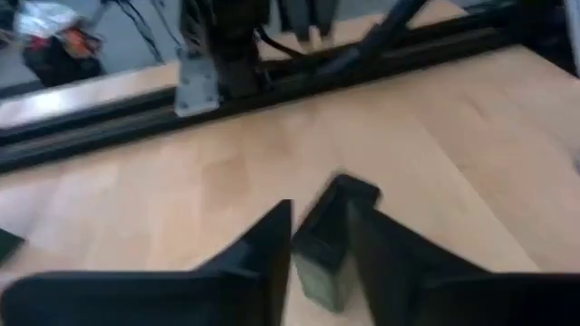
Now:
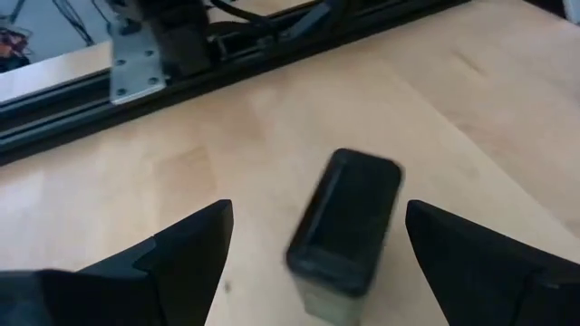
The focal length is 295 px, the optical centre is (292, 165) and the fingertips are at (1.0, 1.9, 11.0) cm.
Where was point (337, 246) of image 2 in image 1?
[326, 237]
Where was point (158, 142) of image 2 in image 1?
[207, 149]
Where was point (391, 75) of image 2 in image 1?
[407, 114]
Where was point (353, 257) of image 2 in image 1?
[333, 244]
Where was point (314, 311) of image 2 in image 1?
[307, 291]
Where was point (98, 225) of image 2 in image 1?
[156, 209]
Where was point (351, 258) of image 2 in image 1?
[331, 245]
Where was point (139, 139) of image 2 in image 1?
[193, 145]
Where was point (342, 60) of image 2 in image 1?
[366, 96]
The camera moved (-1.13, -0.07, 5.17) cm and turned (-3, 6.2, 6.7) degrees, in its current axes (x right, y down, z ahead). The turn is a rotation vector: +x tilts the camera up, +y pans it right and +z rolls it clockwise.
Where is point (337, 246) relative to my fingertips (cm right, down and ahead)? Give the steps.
In image 1: (326, 237)
Lens distortion: small
With the camera's turn undone = (326, 237) rotated by (3, -6.2, -6.7) degrees = (301, 218)
Shift in x = 301 - 337 = -36 px
Pixels from centre = 301 - 292 = 9 px
Depth = (focal length × move right - pixels from centre × move ahead) / shift = (295 × (-1.13) - 9 × 5.17) / (-36) = (-333.35 - 46.53) / (-36) = -379.88 / (-36) = 10.6 cm
Right of the camera = (x - centre x) × depth / focal length = (337 - 292) × 10.6 / 295 = 1.6 cm
Down from the camera = (y - centre y) × depth / focal length = (246 - 165) × 10.6 / 295 = 2.9 cm
Offset = (right, down, depth) - fingertips = (1.6, 2.9, 10.6) - (1.0, 1.9, 11.0) = (0.6, 1.0, -0.4) cm
Between the fingers? yes
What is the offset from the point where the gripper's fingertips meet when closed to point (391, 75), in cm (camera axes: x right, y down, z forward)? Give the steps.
In image 1: (407, 114)
Lens distortion: small
With the camera's turn undone = (407, 114) rotated by (3, -6.2, -6.7) degrees = (365, 89)
Shift in x = 365 - 391 = -26 px
Pixels from centre = 365 - 292 = 73 px
Depth = (focal length × move right - pixels from centre × move ahead) / shift = (295 × (-1.13) - 73 × 5.17) / (-26) = (-333.35 - 377.41) / (-26) = -710.76 / (-26) = 27.3 cm
Right of the camera ≈ 9.3 cm
Down from the camera ≈ -8.4 cm
Offset = (right, down, depth) - fingertips = (9.3, -8.4, 27.3) - (1.0, 1.9, 11.0) = (8.3, -10.3, 16.3) cm
Between the fingers? no
